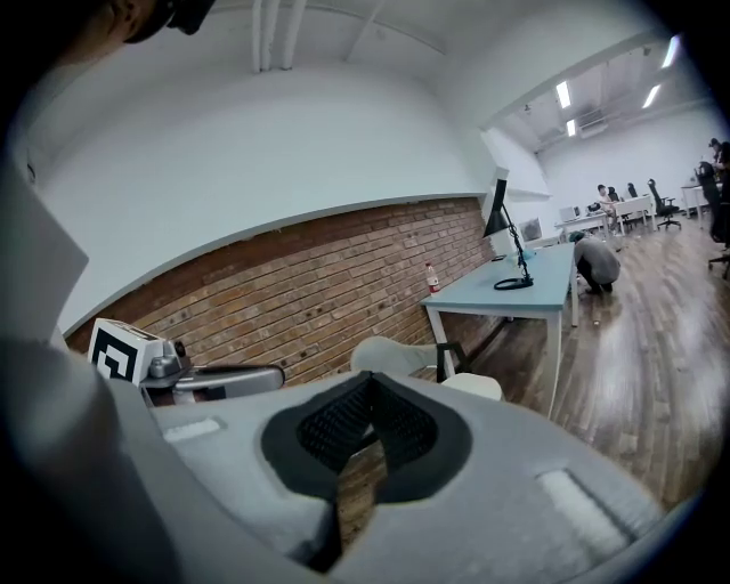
Estimate the true distance between the surface at (241, 358) and the surface at (376, 188). Report lengths in inches. A rough figure will do. Answer in JSON.
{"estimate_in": 45}
Estimate the true distance between the surface at (354, 278) and the surface at (213, 329). Report lengths in inches. A rough figure will do. Answer in JSON.
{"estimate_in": 30}
Estimate the true distance between the surface at (290, 290) and the surface at (283, 335). Report lengths in inches. A rough figure will do. Answer in JSON.
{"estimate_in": 9}
is the camera less than 20 inches away from the surface at (241, 358)
Answer in JSON.
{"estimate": false}
Looking at this photo, what's the depth of the surface at (283, 335)? Report lengths in inches. A rough figure will do. Answer in JSON.
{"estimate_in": 31}
